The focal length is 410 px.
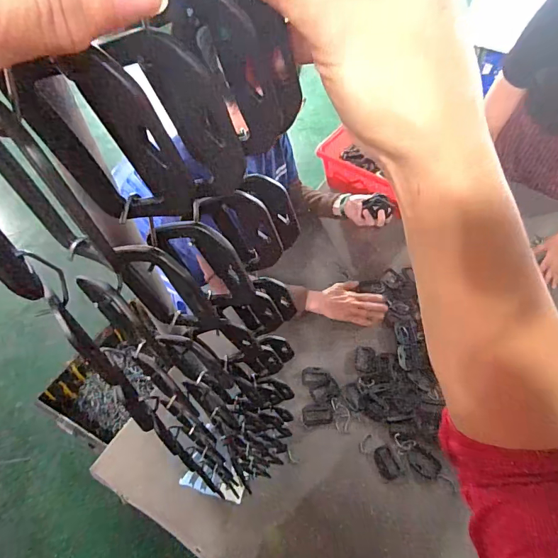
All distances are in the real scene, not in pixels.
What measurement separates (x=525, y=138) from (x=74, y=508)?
6.206 ft

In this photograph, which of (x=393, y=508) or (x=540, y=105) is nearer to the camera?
(x=393, y=508)

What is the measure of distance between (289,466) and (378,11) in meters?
0.74

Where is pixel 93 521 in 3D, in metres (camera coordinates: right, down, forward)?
(-0.662, 0.877, 1.446)

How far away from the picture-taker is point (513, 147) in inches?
42.70

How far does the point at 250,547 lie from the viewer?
66.9 centimetres

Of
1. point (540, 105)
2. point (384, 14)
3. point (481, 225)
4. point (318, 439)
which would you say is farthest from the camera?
point (540, 105)

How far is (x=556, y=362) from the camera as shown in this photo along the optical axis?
203mm

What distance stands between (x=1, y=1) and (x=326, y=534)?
2.530 feet

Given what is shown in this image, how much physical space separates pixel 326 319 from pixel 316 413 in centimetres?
21.4

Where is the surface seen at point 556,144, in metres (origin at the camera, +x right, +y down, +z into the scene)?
(0.667, -0.320, 0.973)

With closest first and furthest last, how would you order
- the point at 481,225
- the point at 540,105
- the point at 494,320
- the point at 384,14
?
the point at 384,14 < the point at 481,225 < the point at 494,320 < the point at 540,105

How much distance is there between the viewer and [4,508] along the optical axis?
142.6 cm

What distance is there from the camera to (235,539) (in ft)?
2.23

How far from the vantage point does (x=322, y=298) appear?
0.92 metres

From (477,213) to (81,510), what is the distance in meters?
1.79

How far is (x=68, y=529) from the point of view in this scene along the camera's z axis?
1.43 meters

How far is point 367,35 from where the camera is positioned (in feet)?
0.43

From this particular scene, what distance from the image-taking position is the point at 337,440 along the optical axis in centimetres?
75.9

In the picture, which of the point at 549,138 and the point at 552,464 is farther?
the point at 549,138

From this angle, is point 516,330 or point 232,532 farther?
point 232,532

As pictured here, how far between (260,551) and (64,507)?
1178 mm

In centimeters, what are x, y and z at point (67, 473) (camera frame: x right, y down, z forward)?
(-81.2, 75.3, 156.4)
